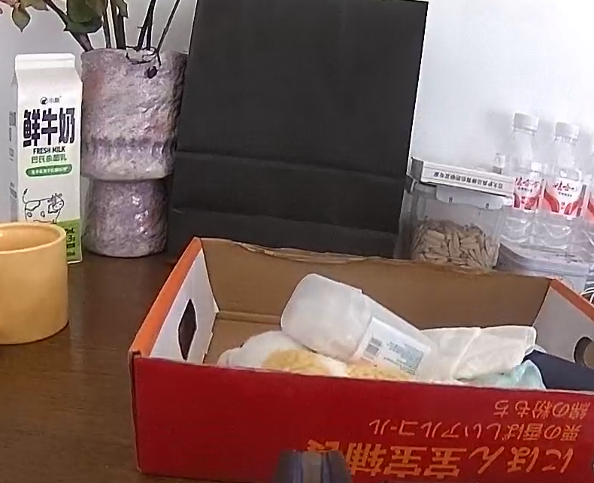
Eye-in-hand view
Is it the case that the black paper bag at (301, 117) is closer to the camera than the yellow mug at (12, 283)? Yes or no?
no
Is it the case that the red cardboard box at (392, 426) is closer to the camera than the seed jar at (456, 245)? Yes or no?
yes
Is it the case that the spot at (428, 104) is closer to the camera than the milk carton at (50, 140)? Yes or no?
no
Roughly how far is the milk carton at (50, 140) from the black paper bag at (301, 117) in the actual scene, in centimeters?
27
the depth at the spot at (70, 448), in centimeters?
28
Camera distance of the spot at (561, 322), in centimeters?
45
